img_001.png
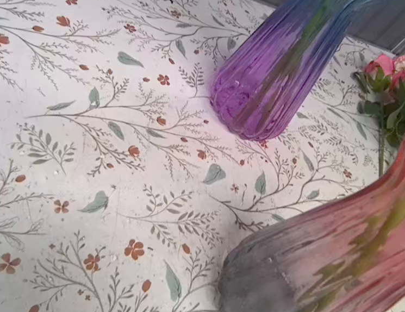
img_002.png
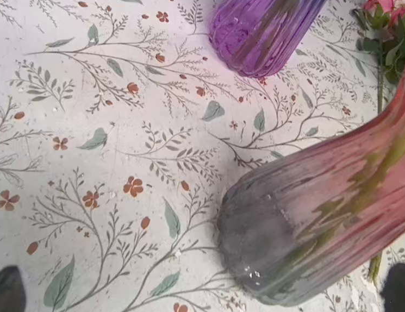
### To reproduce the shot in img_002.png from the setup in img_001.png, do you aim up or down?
Down

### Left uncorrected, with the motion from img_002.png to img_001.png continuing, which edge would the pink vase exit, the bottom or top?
Bottom

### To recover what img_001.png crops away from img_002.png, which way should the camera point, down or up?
Down

